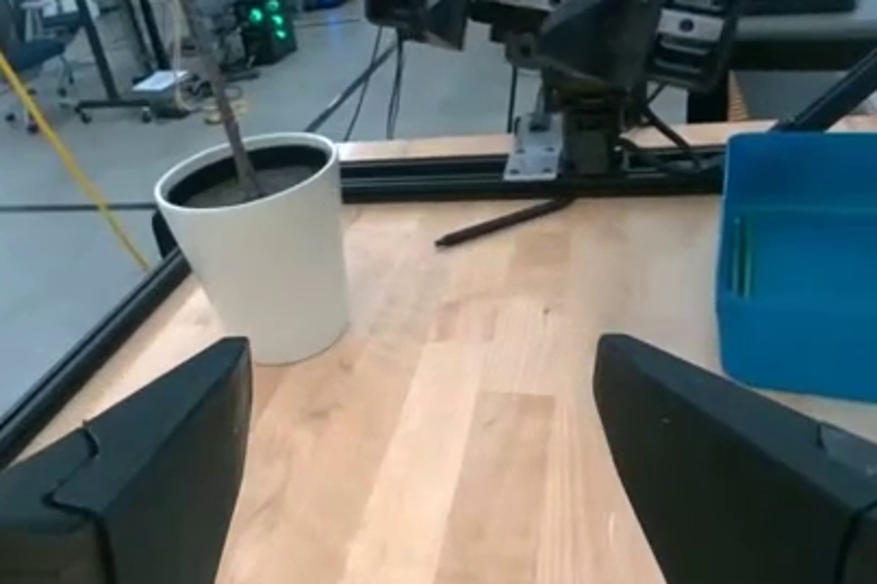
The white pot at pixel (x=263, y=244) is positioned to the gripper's left.
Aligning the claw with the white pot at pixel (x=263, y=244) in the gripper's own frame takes 0.08m to the left and 0.10m down.
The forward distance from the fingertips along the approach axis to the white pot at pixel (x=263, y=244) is 0.33m.
